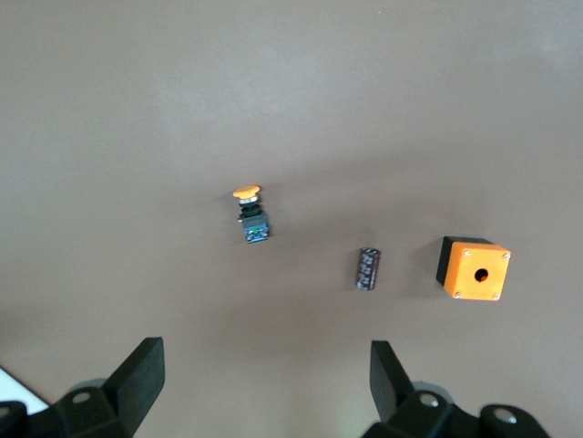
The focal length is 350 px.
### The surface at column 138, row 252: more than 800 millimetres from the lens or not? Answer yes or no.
No

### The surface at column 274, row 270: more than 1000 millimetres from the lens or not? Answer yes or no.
No

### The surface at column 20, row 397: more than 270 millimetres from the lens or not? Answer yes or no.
Yes

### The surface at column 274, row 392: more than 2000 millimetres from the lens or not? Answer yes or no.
No

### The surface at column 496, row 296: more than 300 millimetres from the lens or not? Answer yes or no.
Yes

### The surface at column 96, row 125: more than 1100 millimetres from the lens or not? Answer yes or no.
No

